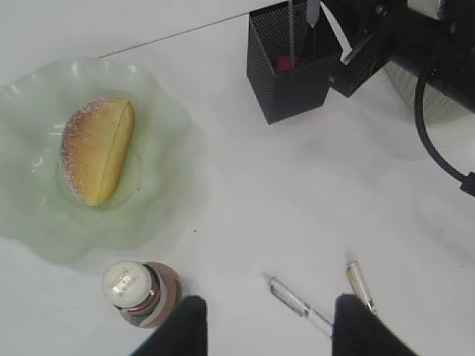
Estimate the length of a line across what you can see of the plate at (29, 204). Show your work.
Real span ≈ 20.1 cm
Opposite edges: (61, 62), (101, 247)
Apparent span = √((101 − 61)² + (247 − 62)²) = 189 px
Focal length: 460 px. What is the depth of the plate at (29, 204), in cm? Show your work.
Depth = focal length × real span ÷ apparent span = 460 × 20.1 ÷ 189 = 48.9 cm
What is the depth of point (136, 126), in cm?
51.0
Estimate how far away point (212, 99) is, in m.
0.543
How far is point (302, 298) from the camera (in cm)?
48.3
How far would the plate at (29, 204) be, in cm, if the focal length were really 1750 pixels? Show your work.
Depth = focal length × real span ÷ apparent span = 1750 × 20.1 ÷ 189 = 186.1 cm
